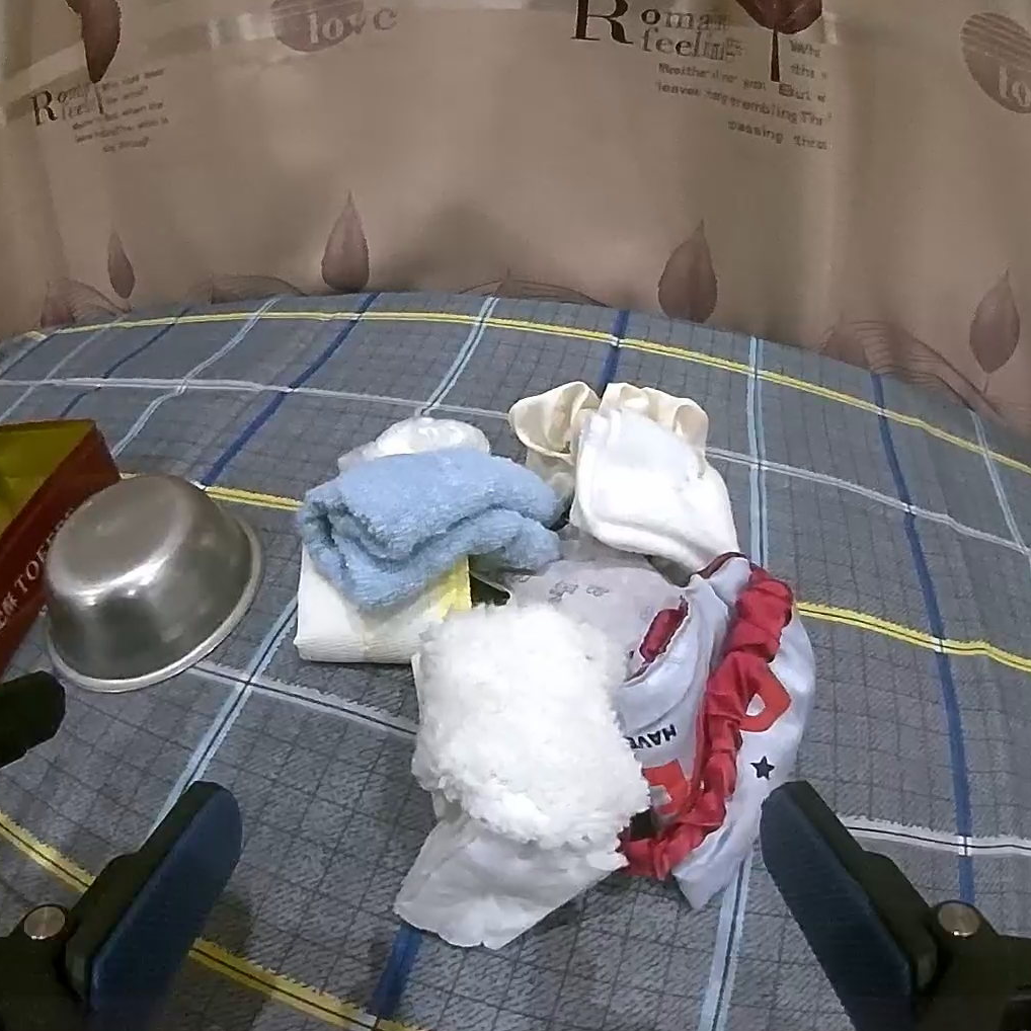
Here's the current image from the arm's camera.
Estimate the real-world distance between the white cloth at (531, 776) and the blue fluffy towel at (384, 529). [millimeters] ~107 millimeters
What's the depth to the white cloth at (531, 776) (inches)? About 5.8 inches from the camera.
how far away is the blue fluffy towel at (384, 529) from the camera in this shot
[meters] 0.214 meters, roughly.
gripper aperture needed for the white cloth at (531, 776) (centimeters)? It measures about 6.2 centimeters.
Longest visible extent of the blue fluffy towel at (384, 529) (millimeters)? Roughly 106 millimeters at its longest.
